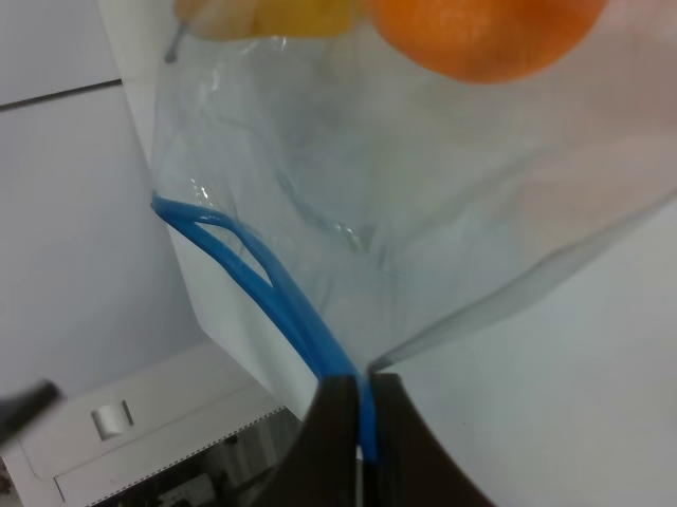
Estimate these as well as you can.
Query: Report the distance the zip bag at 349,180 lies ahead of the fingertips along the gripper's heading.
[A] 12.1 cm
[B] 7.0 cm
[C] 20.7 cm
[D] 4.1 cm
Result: C
